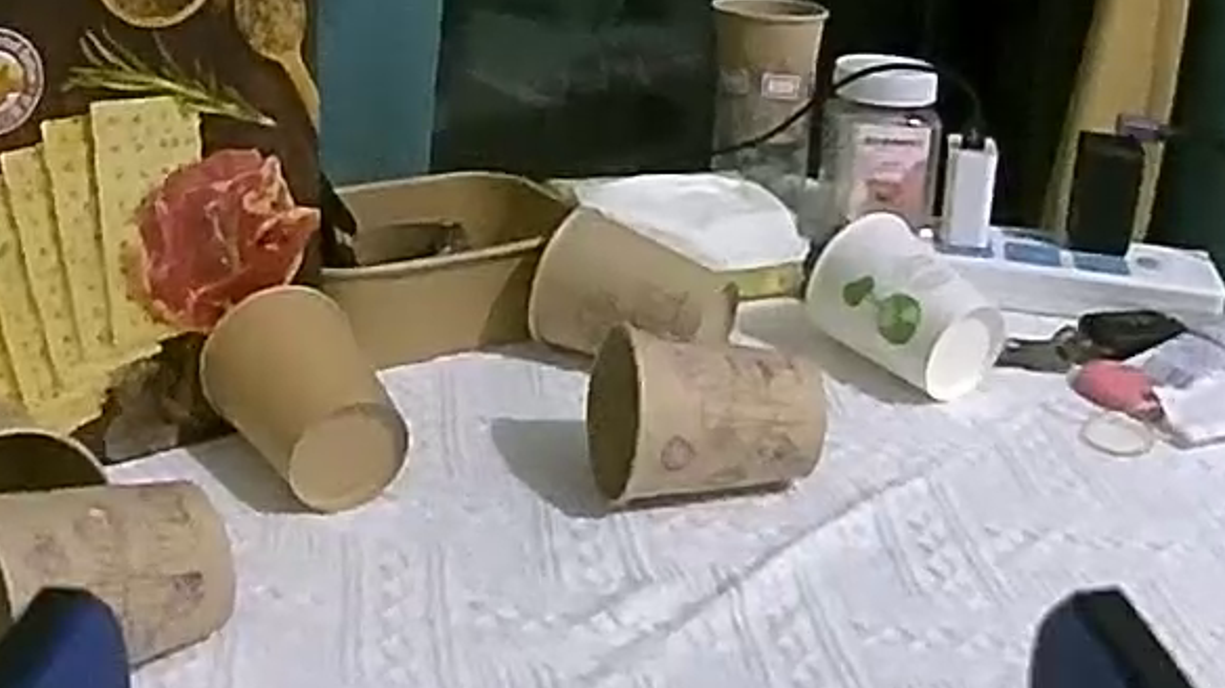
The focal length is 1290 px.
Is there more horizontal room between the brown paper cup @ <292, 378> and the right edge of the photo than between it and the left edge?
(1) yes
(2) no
1

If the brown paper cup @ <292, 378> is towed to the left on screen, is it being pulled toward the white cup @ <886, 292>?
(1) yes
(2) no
2

